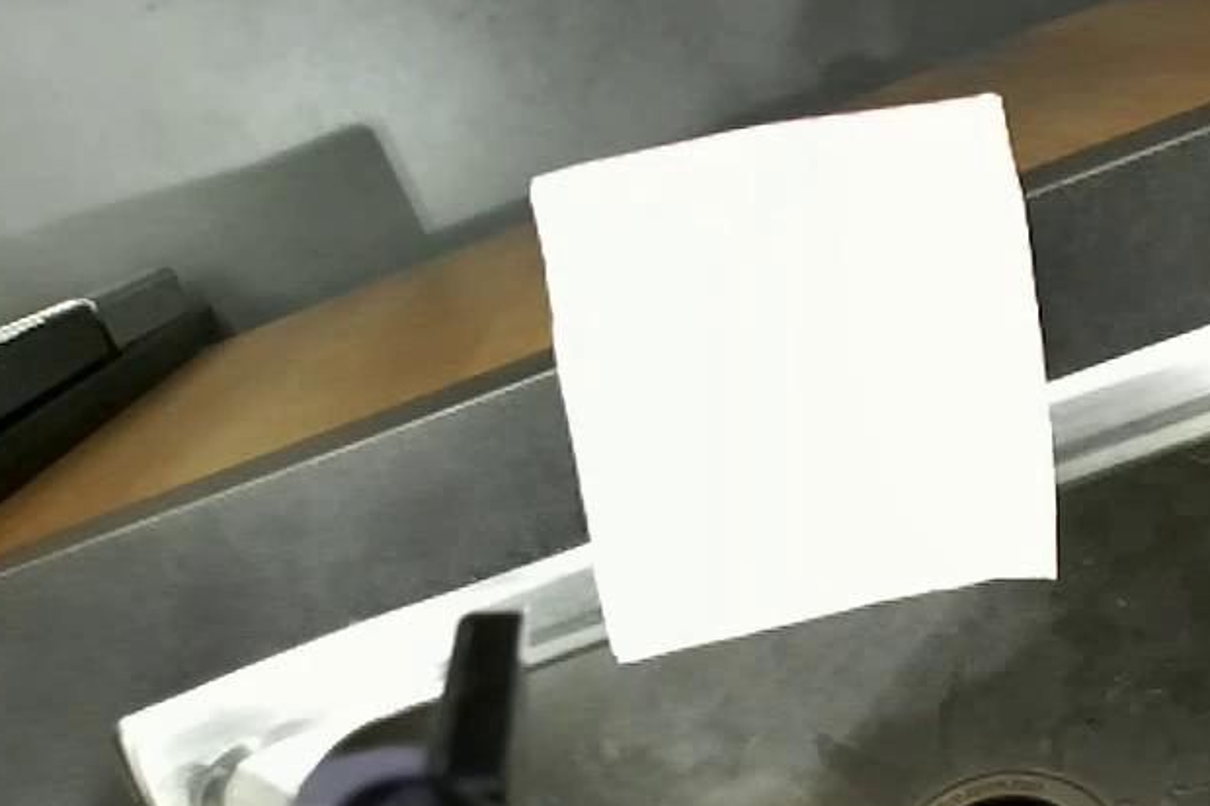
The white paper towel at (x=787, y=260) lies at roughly 0.425 m from the camera.
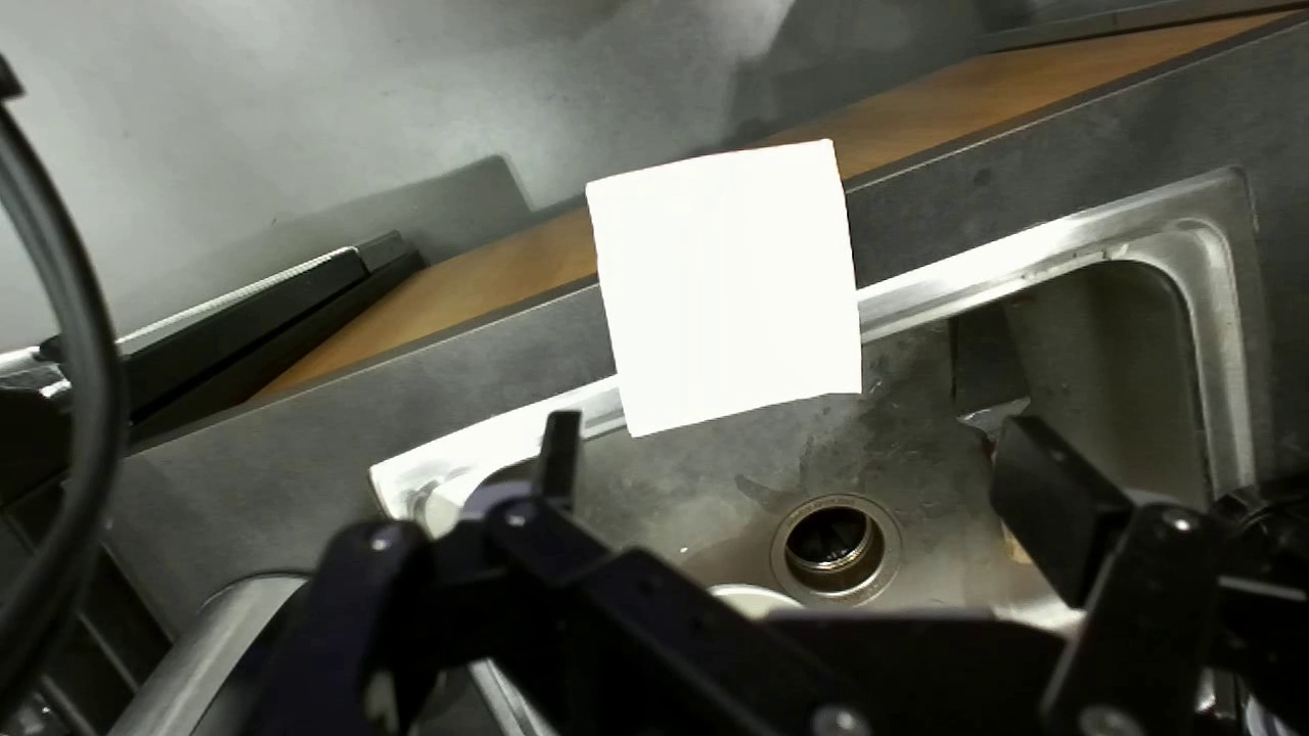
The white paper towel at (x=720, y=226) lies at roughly 0.425 m from the camera.
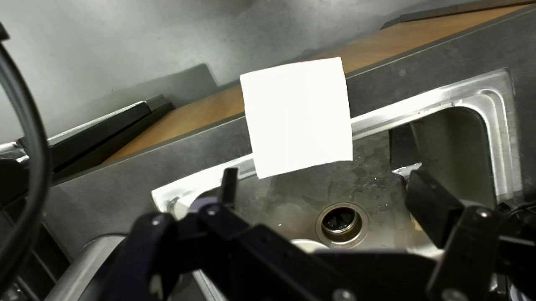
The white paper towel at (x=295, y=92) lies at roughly 0.425 m from the camera.
